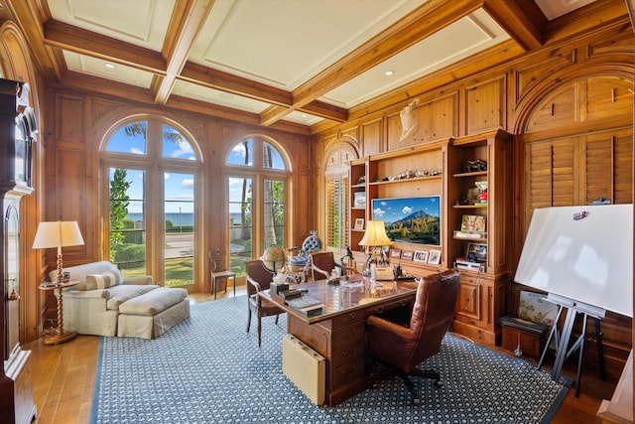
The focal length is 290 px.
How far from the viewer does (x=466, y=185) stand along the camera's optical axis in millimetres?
3926

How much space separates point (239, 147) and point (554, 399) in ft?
19.0

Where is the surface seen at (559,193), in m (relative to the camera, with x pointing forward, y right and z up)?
(3.10, 2.62, 0.20)

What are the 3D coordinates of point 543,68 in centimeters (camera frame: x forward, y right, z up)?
(321, 253, 161)

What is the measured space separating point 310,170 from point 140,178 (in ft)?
11.1

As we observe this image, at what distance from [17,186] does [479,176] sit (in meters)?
4.49

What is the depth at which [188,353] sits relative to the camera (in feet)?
10.2

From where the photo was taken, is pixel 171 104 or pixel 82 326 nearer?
pixel 82 326

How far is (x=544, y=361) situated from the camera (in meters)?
2.92

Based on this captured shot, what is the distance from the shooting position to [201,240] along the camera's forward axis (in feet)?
17.6

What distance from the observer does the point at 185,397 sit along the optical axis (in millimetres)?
2377

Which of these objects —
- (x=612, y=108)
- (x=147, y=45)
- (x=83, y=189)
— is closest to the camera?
(x=612, y=108)

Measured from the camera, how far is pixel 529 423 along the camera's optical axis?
2.08 meters

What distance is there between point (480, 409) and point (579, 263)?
1.42m

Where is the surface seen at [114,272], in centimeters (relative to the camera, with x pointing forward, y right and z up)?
(397, -281, -84)

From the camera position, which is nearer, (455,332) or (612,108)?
(612,108)

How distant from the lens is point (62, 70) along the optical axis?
3906mm

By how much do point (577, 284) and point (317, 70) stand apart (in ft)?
12.1

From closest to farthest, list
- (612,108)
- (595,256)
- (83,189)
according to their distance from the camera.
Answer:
(595,256), (612,108), (83,189)

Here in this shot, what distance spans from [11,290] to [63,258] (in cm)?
293

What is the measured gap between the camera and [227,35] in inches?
124

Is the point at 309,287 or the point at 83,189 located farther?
the point at 83,189

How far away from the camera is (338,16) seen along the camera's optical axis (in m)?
2.83
